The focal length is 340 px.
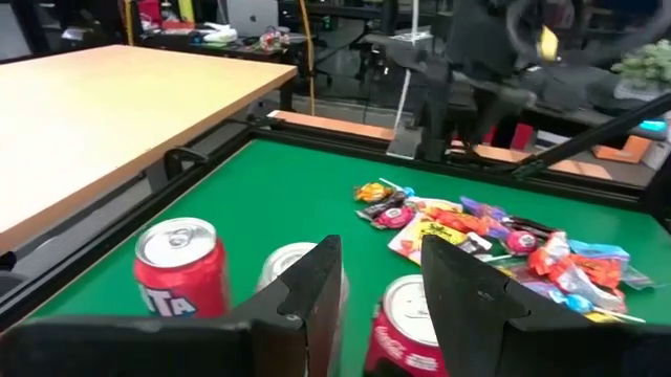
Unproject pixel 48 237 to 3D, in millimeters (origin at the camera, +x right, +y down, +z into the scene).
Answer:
(-387, 60, 447)

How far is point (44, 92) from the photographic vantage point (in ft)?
2.54

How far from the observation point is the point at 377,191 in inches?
20.76

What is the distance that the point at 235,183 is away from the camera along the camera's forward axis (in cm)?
54.7

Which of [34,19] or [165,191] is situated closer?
[165,191]

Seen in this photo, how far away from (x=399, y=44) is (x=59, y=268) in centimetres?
42.8

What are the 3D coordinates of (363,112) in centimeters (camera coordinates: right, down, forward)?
(22.9, -73.9, 316.1)

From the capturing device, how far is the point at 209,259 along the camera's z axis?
0.802ft

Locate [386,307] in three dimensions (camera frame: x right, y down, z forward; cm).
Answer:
(3.0, 7.3, 21.3)

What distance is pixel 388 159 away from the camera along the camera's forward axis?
633mm

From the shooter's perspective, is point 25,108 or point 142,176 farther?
point 25,108

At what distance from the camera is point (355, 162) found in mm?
630

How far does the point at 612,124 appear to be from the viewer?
0.50 meters

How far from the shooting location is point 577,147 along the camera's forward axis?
20.76 inches

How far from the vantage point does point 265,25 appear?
2079 millimetres

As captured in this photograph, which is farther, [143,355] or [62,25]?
[62,25]

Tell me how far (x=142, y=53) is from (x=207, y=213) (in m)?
0.97

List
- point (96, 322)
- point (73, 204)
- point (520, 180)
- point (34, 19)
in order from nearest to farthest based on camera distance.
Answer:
point (96, 322), point (73, 204), point (520, 180), point (34, 19)

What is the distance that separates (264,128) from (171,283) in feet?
1.69

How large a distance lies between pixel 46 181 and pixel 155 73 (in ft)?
1.93

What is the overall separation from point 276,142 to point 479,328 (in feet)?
2.12

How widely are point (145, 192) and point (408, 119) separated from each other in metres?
0.55

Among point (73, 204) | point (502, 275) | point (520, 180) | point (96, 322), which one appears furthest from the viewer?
point (520, 180)
